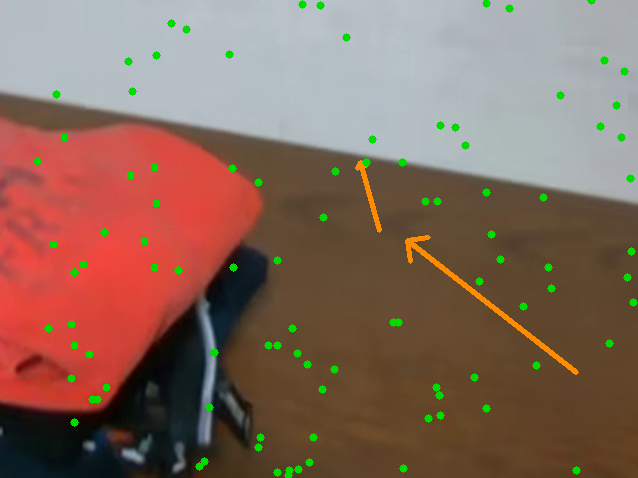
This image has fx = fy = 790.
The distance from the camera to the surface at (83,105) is 31.6 inches.
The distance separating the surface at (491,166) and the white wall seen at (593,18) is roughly 6.9 inches.
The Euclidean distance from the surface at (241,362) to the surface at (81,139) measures 7.6 inches.
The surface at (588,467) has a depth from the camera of 20.9 inches.
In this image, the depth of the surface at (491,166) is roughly 30.6 inches.
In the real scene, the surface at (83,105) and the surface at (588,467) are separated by 22.7 inches, point to point.
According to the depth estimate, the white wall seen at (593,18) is 26.6 inches from the camera.
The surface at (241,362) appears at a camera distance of 22.4 inches.
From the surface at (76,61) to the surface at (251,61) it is 6.6 inches.
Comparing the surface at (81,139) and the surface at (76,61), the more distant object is the surface at (76,61).
